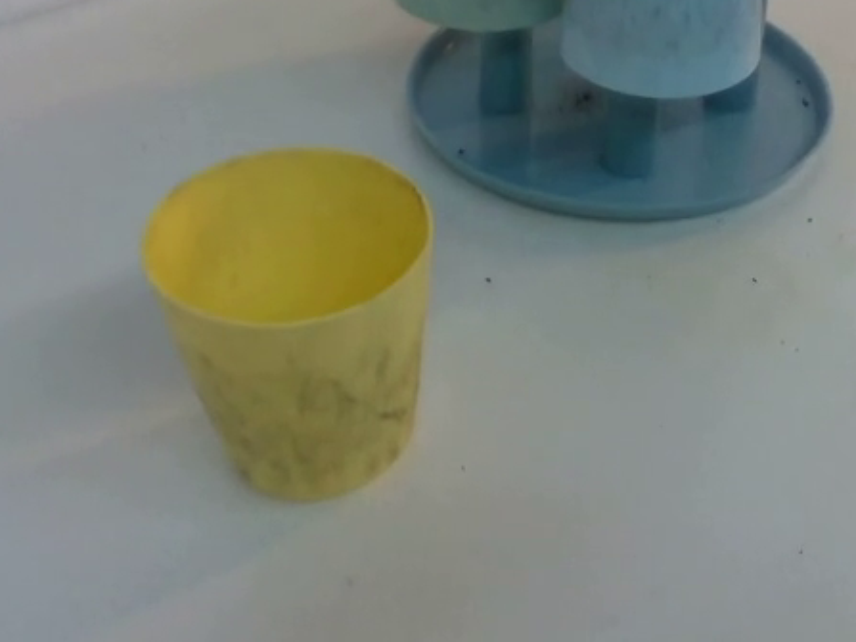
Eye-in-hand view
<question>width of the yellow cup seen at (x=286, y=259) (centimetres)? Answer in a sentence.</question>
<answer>From the image, the width of the yellow cup seen at (x=286, y=259) is estimated at 6.5 cm.</answer>
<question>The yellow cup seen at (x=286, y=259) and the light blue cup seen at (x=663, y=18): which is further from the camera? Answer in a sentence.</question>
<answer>Of the yellow cup seen at (x=286, y=259) and the light blue cup seen at (x=663, y=18), the one with the larger depth is the light blue cup.</answer>
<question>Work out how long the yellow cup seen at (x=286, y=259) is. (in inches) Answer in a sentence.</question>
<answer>End to end, the yellow cup seen at (x=286, y=259) spans about 3.9 in.</answer>
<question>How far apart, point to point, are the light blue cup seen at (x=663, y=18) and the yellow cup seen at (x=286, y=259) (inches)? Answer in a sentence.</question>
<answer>The distance separating the light blue cup seen at (x=663, y=18) and the yellow cup seen at (x=286, y=259) is roughly 6.1 in.</answer>
